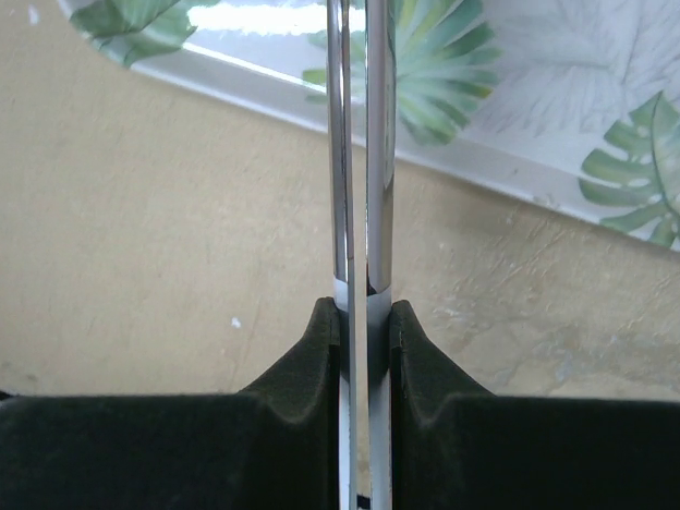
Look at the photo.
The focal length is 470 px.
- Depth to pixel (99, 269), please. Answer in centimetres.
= 26.1
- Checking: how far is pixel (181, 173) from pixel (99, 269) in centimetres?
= 8.1
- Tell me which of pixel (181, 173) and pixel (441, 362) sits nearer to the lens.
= pixel (441, 362)
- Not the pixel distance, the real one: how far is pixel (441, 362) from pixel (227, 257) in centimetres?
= 16.2
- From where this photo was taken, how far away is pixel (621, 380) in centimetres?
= 19.7
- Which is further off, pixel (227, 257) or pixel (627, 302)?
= pixel (227, 257)
